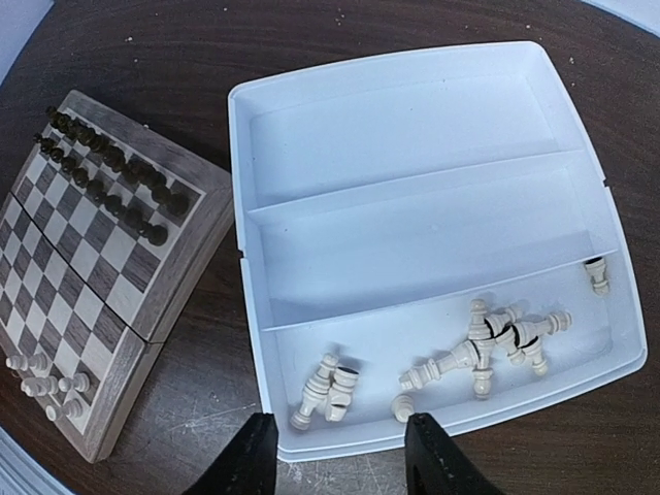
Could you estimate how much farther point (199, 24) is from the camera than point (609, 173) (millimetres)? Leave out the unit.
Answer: 88
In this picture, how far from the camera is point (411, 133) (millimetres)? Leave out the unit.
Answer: 266
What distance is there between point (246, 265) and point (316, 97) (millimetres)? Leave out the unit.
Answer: 152
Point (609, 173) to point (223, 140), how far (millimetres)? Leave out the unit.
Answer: 350
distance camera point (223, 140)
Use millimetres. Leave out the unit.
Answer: 288
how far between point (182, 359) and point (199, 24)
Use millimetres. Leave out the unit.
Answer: 360
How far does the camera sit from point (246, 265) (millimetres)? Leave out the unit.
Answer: 217
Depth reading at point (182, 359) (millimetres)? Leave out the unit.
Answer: 251
